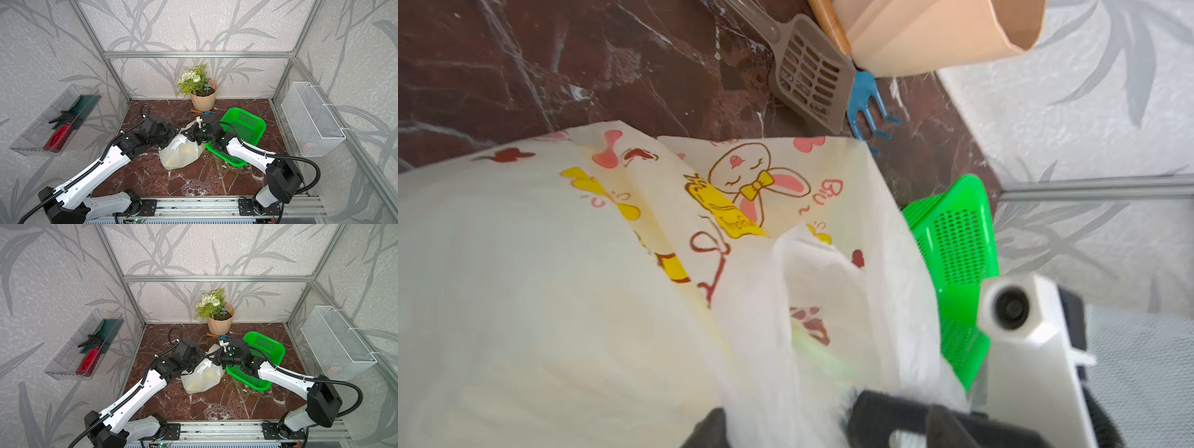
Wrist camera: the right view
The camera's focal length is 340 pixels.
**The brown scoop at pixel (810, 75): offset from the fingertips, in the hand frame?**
1.8 cm to the left, 6.5 cm up, 36.2 cm forward.

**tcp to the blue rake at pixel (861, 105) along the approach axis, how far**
40.3 cm.

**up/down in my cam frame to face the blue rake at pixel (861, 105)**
Up.

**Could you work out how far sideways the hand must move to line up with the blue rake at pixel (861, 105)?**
4.7 cm to the right.

